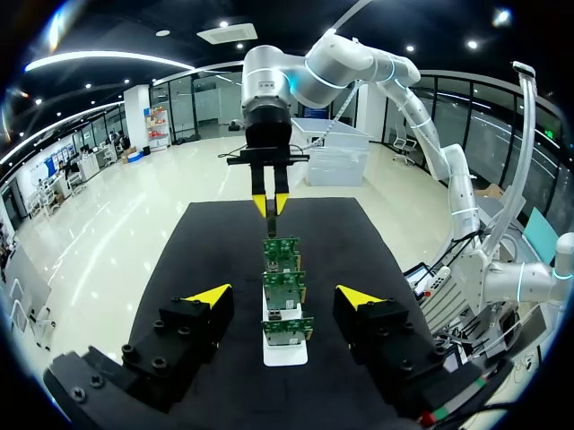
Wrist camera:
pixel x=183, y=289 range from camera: 386 millimetres.
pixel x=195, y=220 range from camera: 616 millimetres.
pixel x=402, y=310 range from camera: 71 millimetres.
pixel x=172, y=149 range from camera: 4600 millimetres.
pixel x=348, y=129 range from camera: 2486 millimetres.
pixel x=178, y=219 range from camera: 1919 millimetres.
